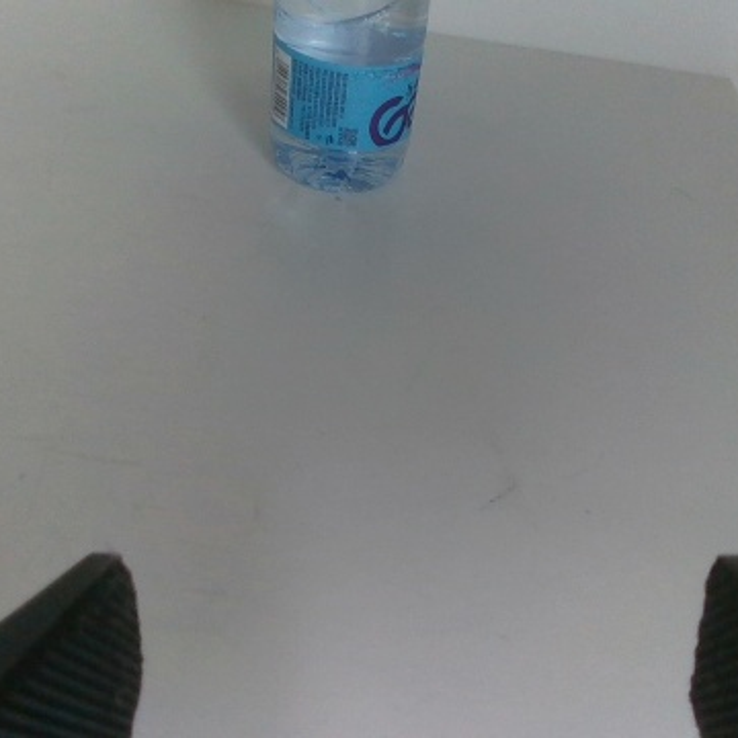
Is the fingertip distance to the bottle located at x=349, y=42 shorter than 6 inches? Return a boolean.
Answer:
False
